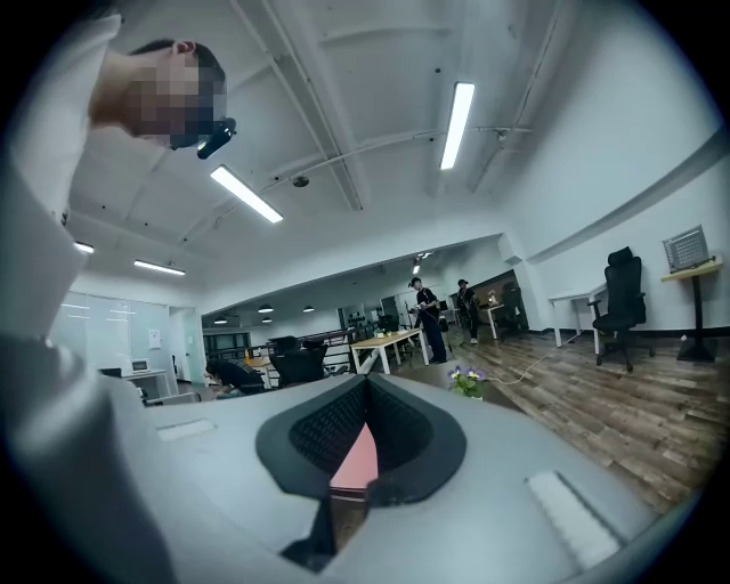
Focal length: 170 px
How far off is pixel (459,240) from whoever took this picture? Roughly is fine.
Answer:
10 feet
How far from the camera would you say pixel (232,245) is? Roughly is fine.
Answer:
12 feet
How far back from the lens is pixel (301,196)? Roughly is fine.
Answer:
9 feet
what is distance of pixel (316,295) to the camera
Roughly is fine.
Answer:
18 feet
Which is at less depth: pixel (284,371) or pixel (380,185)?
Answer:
Pixel (284,371)
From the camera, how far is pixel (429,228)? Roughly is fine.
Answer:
10 feet
